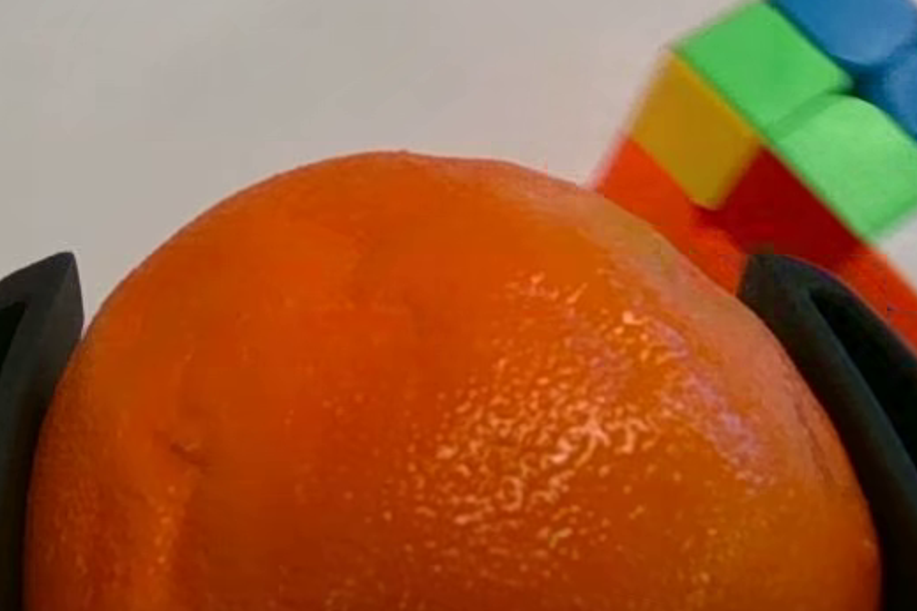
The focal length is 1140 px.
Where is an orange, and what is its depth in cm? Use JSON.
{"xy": [451, 565], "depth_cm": 6.8}
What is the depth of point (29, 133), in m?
0.206
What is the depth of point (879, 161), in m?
0.152
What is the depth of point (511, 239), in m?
0.082
